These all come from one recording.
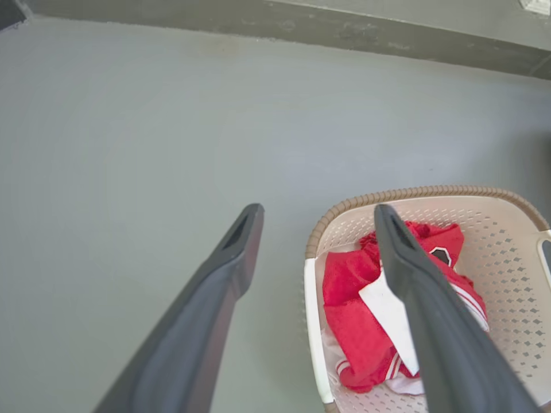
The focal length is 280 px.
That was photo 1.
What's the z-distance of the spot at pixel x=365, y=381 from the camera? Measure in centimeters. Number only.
30.1

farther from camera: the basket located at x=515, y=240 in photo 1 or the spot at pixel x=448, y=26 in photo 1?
spot at pixel x=448, y=26 in photo 1

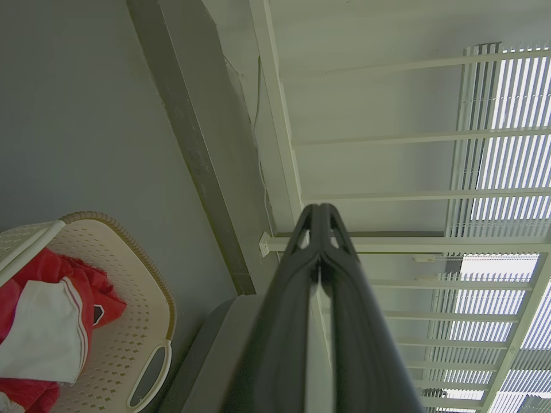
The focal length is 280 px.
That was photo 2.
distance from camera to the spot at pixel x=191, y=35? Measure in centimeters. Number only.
67.2

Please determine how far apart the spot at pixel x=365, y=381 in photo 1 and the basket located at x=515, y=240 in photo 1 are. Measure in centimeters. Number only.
23.8

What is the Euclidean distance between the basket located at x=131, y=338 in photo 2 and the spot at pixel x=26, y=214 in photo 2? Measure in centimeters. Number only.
24.9

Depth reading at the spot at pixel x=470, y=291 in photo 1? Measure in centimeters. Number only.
32.3

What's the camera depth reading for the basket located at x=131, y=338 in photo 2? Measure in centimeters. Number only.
49.7

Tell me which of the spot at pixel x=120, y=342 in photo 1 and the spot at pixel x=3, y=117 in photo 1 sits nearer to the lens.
spot at pixel x=120, y=342 in photo 1

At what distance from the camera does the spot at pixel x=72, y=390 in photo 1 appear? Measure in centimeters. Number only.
32.9

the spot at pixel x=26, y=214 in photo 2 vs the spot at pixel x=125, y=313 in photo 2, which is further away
spot at pixel x=125, y=313 in photo 2

